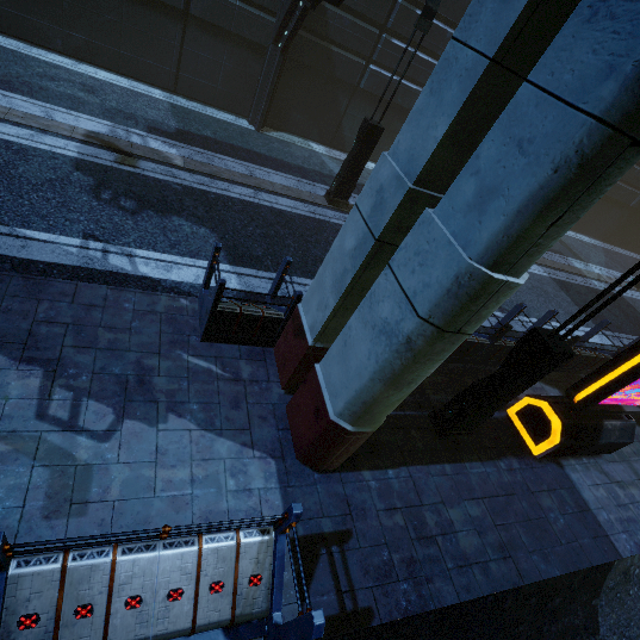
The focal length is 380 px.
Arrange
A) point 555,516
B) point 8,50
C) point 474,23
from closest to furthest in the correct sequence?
point 474,23, point 555,516, point 8,50

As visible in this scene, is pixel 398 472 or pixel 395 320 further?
pixel 398 472

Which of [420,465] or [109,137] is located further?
[109,137]

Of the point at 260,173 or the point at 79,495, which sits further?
the point at 260,173

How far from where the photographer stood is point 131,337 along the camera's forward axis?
18.2ft

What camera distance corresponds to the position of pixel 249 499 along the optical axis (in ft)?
15.4

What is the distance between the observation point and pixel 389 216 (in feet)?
13.2

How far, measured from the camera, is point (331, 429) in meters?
4.63

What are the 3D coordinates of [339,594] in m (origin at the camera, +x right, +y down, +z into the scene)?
(0.21, 3.17, 4.40)

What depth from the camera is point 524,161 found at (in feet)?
9.09

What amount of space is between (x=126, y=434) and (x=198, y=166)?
25.2 feet

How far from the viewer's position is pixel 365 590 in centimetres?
455

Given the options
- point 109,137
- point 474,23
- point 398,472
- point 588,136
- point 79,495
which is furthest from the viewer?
point 109,137

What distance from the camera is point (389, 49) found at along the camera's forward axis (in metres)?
13.3

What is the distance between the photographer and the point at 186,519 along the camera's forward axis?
13.9 feet

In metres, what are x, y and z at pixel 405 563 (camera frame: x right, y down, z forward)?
(1.10, 3.17, 5.00)

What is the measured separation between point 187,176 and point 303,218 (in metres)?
3.11

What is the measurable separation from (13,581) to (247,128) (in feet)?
44.6

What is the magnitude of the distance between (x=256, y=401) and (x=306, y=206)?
22.6ft

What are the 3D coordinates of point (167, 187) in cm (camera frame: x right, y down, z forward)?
(-354, -305, 866)

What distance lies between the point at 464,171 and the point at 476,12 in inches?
54.4

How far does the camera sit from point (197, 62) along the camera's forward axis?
12244 mm

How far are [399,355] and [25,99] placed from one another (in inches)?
423
